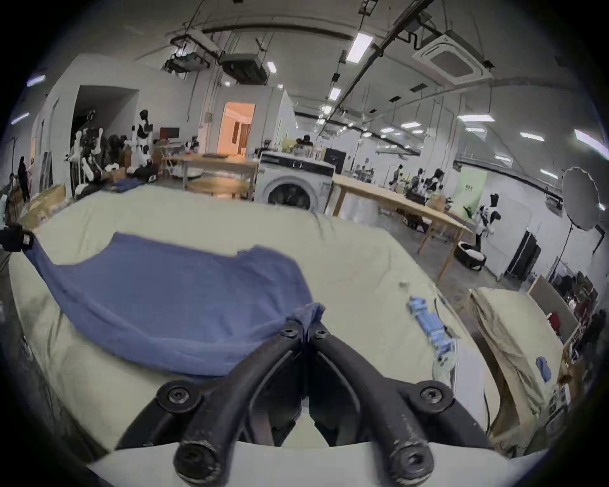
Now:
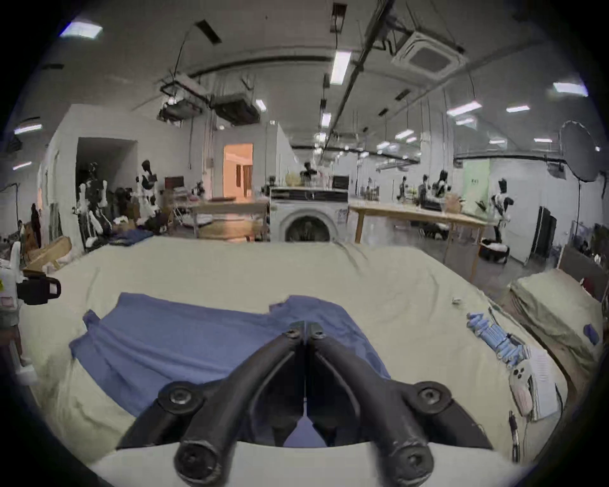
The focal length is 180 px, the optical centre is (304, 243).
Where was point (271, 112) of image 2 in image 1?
[280, 76]
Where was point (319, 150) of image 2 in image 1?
[322, 121]
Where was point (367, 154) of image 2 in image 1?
[370, 135]
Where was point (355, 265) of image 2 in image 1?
[322, 234]
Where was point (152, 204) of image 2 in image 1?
[145, 152]
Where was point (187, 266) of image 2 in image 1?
[175, 214]
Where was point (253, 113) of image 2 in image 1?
[262, 75]
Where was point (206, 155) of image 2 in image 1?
[205, 109]
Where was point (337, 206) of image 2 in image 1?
[321, 179]
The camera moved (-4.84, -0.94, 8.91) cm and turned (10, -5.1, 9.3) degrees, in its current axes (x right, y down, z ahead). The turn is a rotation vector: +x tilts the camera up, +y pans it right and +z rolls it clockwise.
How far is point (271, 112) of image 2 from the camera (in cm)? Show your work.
In image 1: (280, 76)
Lens distortion: too large to triangulate
Depth ≈ 709.9 cm
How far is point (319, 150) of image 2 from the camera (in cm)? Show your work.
In image 1: (322, 121)
Lens distortion: too large to triangulate
Depth ≈ 760.7 cm
